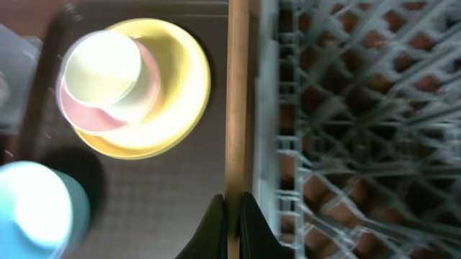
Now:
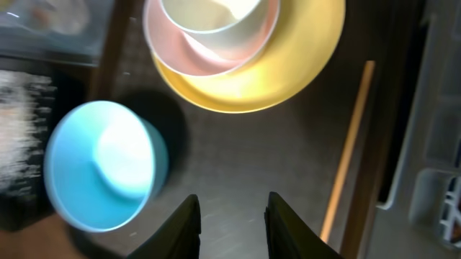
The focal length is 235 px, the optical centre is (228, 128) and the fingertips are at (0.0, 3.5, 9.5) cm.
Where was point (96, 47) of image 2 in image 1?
[16, 116]
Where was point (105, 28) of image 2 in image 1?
[24, 99]
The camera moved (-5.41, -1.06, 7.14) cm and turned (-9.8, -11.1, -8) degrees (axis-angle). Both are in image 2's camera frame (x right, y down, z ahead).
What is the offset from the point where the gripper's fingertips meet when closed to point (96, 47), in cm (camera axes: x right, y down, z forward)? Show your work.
Same point in image 1: (16, 116)
Lens distortion: small
Corrected for the turn = (16, 116) rotated by (9.8, 11.1, 8) degrees = (88, 56)
Disparity in y = 56 - 47 = 9 px, too small to triangulate
Depth: about 26.8 cm
Right of the camera: about -15.2 cm
Down from the camera: about -9.3 cm
From the fingertips = (right, down, depth) - fingertips = (-15.2, -9.3, 26.8) - (0.0, 3.5, 9.5) = (-15.2, -12.8, 17.3) cm
Between the fingers? no
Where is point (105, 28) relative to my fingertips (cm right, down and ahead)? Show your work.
Same point in image 1: (24, 99)
Lens distortion: small, but the point shifts too little to triangulate reliably
Depth: about 26.3 cm
Right of the camera: about -13.9 cm
Down from the camera: about -11.4 cm
From the fingertips = (right, down, depth) - fingertips = (-13.9, -11.4, 26.3) - (0.0, 3.5, 9.5) = (-13.9, -14.9, 16.8) cm
Between the fingers? no
